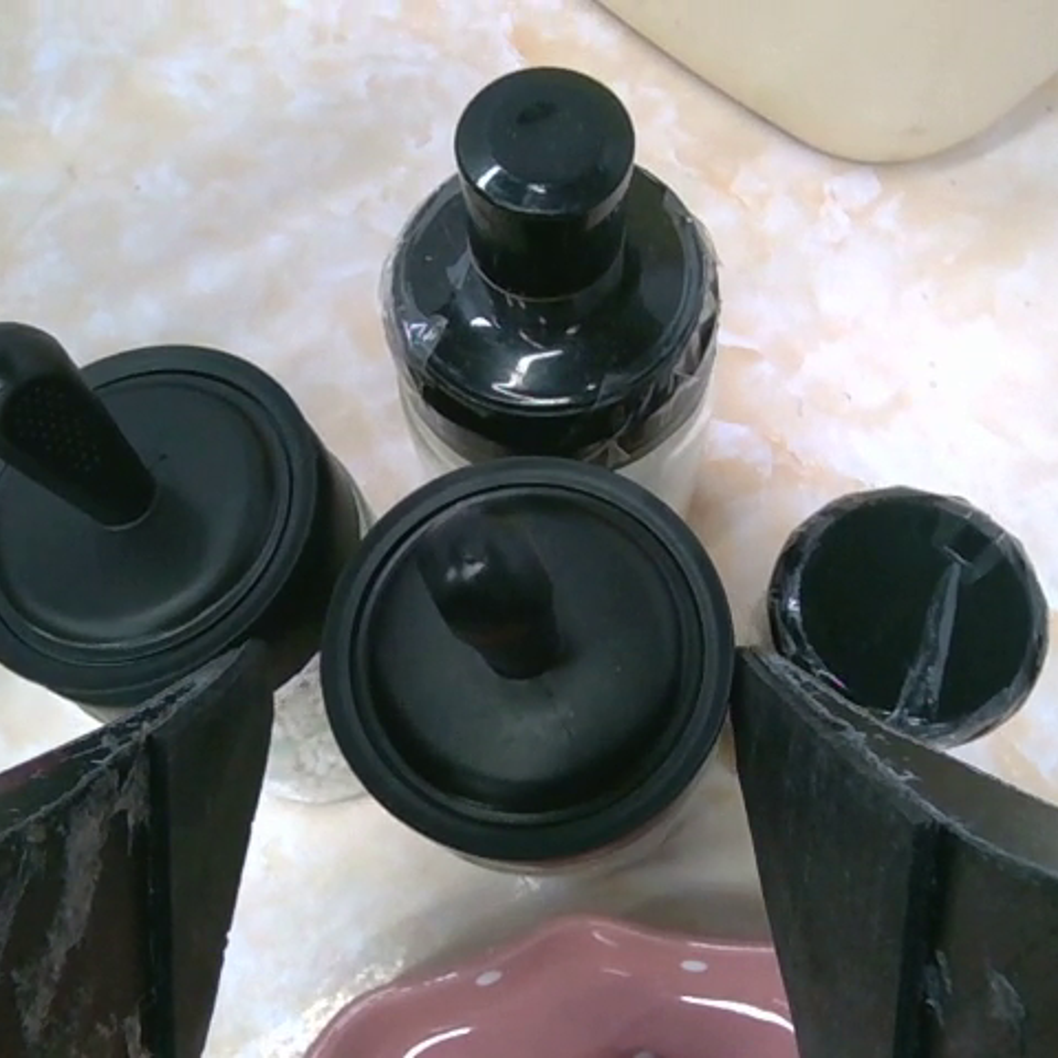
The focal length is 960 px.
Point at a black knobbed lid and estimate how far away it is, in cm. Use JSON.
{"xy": [527, 638], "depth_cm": 11.9}
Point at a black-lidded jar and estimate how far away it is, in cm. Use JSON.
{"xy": [554, 270], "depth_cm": 14.3}
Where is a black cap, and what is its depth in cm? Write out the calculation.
Location: (547, 131)
Edge pixels: (544, 69), (544, 296)
Span in pixels = 296 − 69 = 227 px
Actual span ≈ 3.2 cm
Depth = focal length × actual span ÷ span in pixels = 960 × 3.2 ÷ 227 = 13.5 cm
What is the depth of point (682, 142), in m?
0.302
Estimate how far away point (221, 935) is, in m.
0.124
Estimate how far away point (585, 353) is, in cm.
15.3
